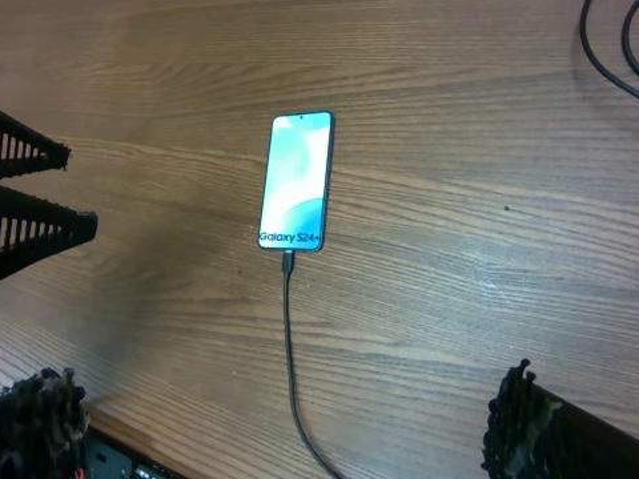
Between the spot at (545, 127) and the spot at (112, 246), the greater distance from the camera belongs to the spot at (112, 246).
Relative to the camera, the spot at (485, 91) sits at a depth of 439 mm.
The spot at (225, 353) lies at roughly 477 mm from the camera.
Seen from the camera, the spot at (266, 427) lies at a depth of 445 mm.
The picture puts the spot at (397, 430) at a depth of 403 mm.
